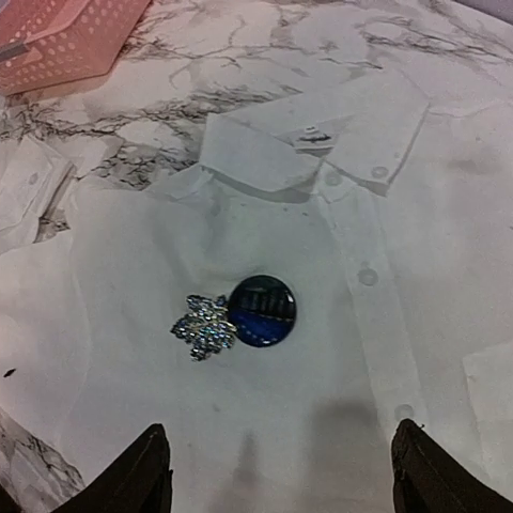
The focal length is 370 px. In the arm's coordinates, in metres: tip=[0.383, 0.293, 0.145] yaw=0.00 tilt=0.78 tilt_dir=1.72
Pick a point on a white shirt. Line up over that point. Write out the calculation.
White shirt: pixel (488, 246)
Going straight down, the gripper lands at: (308, 409)
Offset right in the picture ~ 0.125 m
Offset up in the picture ~ 0.092 m
Picture right, in the arm's axes = (cos(yaw), sin(yaw)) = (cos(0.00), sin(0.00)) = (1.000, 0.000)
Picture up, in the arm's axes = (-sin(yaw), cos(yaw)) = (0.000, 1.000)
Move = offset right * picture right + offset up * picture up = 0.125 * (1.000, 0.000) + 0.092 * (0.000, 1.000) = (0.125, 0.092) m
Target = tip + move = (0.383, 0.293) + (0.125, 0.092) = (0.508, 0.385) m
Length of the move = sqrt(0.125**2 + 0.092**2) = 0.155 m
Lined up before the move (within 0.02 m)? 0.155 >= 0.02, so no
